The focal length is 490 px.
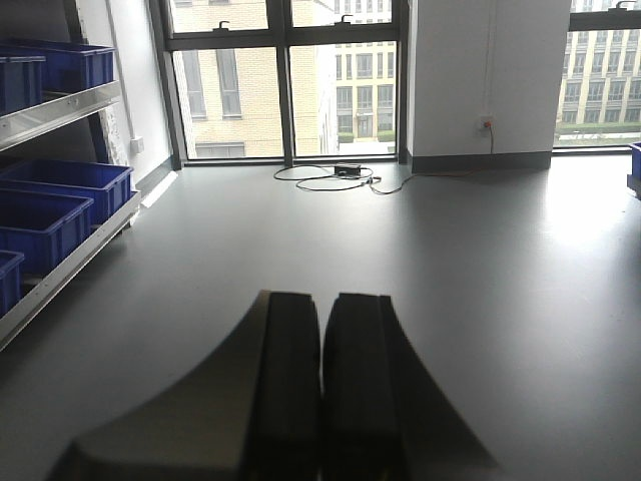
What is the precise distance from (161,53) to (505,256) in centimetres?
256.2

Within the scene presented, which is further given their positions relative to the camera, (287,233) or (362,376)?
(287,233)

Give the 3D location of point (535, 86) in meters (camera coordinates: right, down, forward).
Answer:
(1.434, -0.836, 3.158)

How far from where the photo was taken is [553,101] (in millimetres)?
3198

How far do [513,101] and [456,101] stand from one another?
14.39 inches

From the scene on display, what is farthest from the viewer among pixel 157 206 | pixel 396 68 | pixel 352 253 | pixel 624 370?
pixel 396 68

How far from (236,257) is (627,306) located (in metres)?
1.570

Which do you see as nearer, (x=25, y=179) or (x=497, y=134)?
(x=25, y=179)

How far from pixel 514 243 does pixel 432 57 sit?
1378mm

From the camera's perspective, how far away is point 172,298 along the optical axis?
200.1 cm

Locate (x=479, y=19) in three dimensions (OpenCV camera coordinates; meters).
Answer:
(1.016, -1.188, 2.974)

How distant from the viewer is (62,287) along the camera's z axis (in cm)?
194.9

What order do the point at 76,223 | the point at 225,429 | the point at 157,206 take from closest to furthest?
1. the point at 225,429
2. the point at 76,223
3. the point at 157,206

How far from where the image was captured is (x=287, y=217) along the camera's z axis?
2730 mm

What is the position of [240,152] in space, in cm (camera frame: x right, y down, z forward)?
(-51.0, -49.2, 370.2)

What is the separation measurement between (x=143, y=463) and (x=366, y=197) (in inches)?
114.29

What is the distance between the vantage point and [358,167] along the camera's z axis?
3462 mm

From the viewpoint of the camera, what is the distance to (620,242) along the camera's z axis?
89.23 inches

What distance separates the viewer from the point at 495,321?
5.640 ft

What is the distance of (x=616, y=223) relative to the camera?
2.450 metres

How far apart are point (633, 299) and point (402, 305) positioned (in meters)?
0.746

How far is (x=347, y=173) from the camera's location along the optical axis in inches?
132.79

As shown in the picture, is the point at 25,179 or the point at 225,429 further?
the point at 25,179
